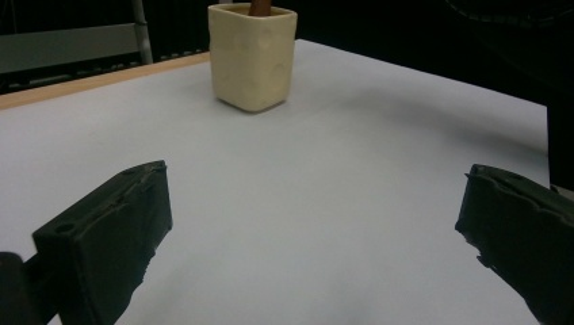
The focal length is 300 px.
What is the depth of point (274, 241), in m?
0.21
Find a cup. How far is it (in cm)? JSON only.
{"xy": [251, 56], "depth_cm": 32.0}
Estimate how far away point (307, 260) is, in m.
0.20
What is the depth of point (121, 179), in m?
0.08
